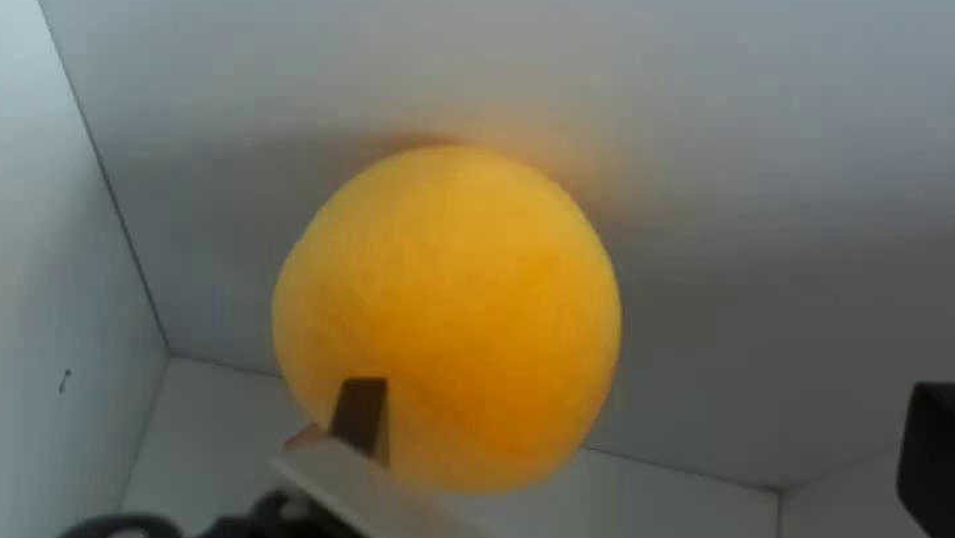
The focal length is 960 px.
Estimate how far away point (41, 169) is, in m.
0.19
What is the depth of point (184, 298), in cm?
29.7
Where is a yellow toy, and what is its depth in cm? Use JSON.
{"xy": [444, 291], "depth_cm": 16.0}
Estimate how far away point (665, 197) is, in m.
0.19
